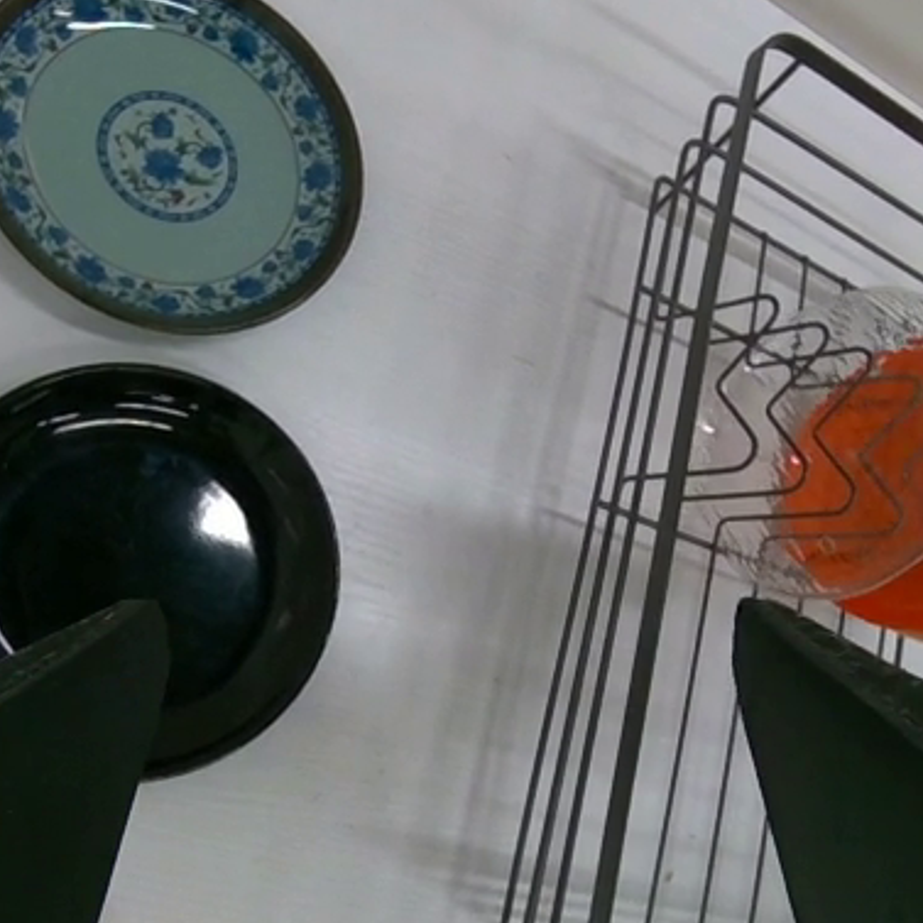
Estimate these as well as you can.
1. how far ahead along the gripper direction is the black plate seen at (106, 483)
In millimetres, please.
About 149 mm, forward only.
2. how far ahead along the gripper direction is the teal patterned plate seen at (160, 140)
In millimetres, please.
About 270 mm, forward only.
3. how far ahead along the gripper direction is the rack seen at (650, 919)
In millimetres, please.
About 52 mm, forward only.
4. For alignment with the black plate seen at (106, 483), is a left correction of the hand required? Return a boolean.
true
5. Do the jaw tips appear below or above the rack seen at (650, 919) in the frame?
The jaw tips appear above the rack seen at (650, 919) in the frame.
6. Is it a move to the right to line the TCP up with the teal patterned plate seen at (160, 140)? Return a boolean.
false
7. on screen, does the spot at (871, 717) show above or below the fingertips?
In the photo, the spot at (871, 717) is below the fingertips.
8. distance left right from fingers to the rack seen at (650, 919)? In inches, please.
3.4 in right, more or less.
